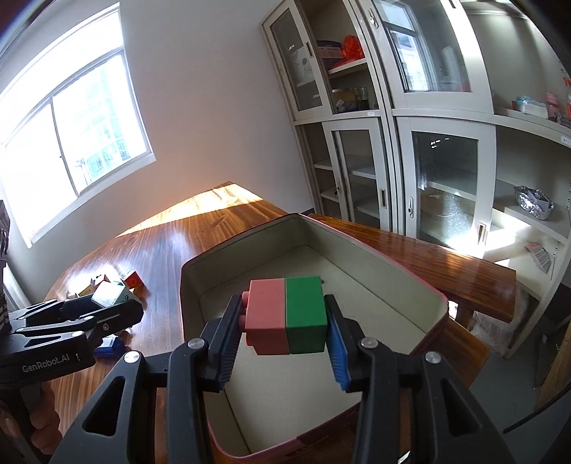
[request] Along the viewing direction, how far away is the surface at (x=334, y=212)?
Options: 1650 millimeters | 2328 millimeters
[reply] 1650 millimeters
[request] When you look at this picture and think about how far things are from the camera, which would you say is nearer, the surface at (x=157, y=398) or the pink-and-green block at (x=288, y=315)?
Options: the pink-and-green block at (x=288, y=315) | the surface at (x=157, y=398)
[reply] the pink-and-green block at (x=288, y=315)
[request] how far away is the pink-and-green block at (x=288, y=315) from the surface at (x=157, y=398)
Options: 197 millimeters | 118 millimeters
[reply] 197 millimeters
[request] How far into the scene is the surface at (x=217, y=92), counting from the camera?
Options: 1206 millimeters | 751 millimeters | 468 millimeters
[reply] 1206 millimeters
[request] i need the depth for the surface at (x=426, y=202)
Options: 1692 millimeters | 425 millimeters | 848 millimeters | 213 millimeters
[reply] 848 millimeters
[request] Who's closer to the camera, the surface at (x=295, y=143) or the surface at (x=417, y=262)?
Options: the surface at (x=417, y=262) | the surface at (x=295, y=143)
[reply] the surface at (x=417, y=262)
